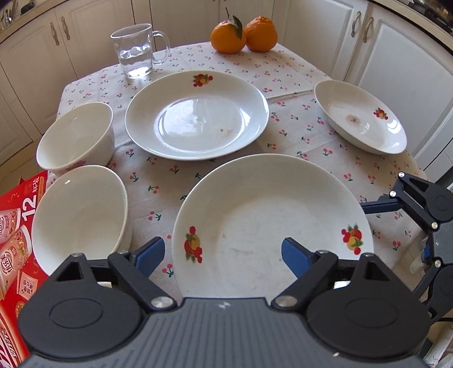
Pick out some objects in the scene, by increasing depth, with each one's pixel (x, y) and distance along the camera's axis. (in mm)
- orange fruit: [351, 244]; 174 mm
- orange fruit: [194, 243]; 175 mm
- white bowl: [85, 211]; 185 mm
- white plate: [230, 230]; 194 mm
- white bowl: [84, 135]; 234 mm
- white plate: [192, 115]; 279 mm
- clear glass cup: [133, 47]; 283 mm
- white plate: [362, 119]; 299 mm
- orange fruit: [224, 39]; 361 mm
- orange fruit: [261, 34]; 372 mm

